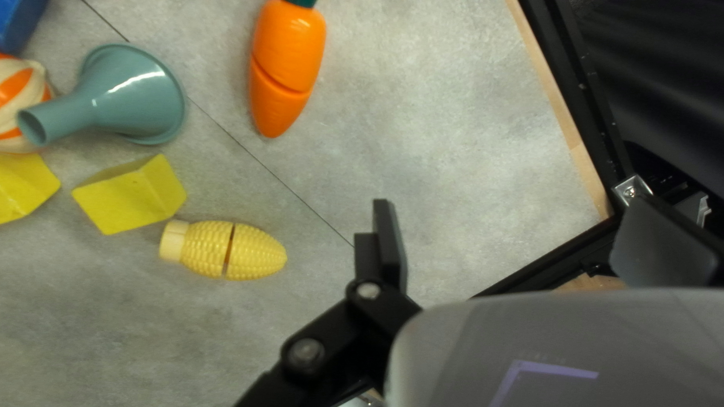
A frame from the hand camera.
Along the camera's viewing axis, the orange carrot @ (x=291, y=52) is 18.8 centimeters out.
Along the camera's viewing axis, pixel (x=362, y=254) is 12.8 centimeters out.
Along the camera's viewing axis, pixel (x=327, y=258) is 30.5 centimeters out.
Along the camera's viewing axis, pixel (x=393, y=254) is 11.4 centimeters out.
Along the camera's viewing axis, pixel (x=425, y=248) is 31.2 centimeters out.
Along the camera's viewing axis, pixel (x=637, y=207) is 14.1 centimeters out.
Relative to the camera, pixel (x=183, y=93) sits at a depth of 21.6 centimeters.
